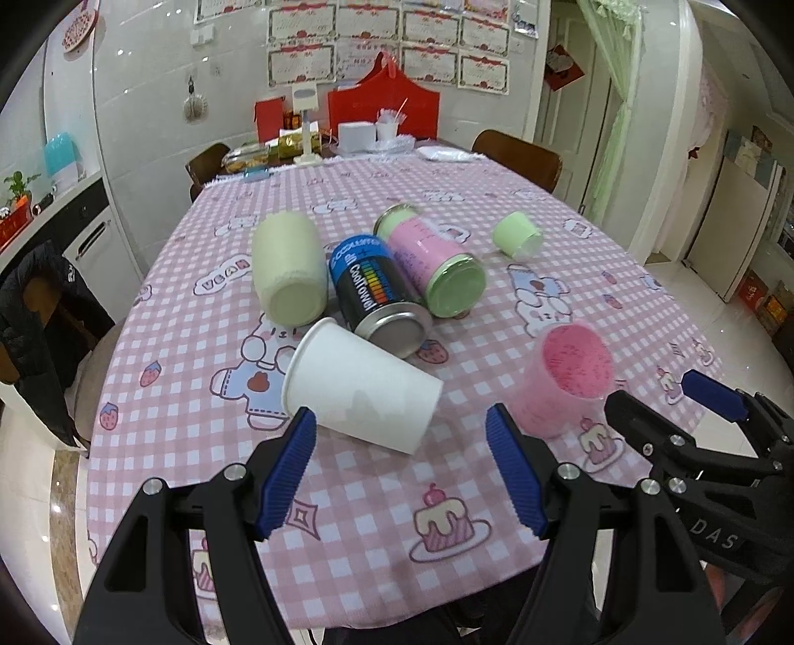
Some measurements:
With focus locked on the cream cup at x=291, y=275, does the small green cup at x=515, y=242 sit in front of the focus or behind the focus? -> behind the focus
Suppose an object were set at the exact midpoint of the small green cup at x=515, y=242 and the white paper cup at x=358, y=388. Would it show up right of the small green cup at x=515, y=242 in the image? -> no
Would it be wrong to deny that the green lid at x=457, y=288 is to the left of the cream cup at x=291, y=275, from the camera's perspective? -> no
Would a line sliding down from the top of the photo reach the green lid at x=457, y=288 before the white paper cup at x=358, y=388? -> yes
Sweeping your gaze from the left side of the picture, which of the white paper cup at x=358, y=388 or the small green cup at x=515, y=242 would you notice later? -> the small green cup
